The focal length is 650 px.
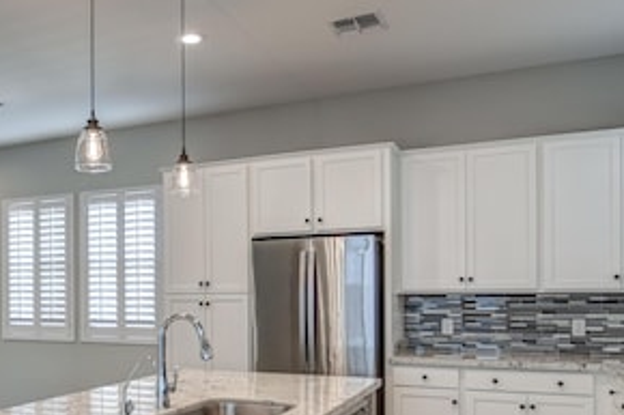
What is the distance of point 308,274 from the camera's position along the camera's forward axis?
4.77 meters

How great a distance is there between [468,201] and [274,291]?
1.49m

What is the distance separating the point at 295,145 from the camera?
566 centimetres

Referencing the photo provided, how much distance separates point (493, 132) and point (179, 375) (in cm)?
304

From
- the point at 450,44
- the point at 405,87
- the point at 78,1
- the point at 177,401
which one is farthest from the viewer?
the point at 405,87

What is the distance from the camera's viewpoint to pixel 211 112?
587cm

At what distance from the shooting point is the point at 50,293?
20.9 feet

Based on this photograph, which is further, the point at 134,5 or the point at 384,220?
the point at 384,220

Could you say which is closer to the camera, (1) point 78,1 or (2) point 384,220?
(1) point 78,1

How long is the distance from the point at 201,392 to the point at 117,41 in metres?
2.31

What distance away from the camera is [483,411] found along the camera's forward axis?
14.6 feet

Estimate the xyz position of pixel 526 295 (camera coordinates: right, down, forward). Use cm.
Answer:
(147, 65, 498)

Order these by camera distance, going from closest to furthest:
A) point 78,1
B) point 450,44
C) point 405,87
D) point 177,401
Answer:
point 177,401 → point 78,1 → point 450,44 → point 405,87

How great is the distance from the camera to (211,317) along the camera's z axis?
509 cm

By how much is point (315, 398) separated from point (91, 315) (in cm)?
404

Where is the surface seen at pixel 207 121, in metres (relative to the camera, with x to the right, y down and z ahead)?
(-0.98, -0.77, 5.95)

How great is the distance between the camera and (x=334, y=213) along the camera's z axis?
16.0 ft

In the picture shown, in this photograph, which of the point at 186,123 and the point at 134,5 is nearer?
the point at 134,5

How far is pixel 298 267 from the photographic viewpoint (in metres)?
4.81

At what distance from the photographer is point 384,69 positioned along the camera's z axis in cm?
496

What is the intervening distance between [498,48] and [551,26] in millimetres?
380

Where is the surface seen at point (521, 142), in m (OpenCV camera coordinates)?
(1.34, -0.41, 4.77)

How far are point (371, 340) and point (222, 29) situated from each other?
228 cm
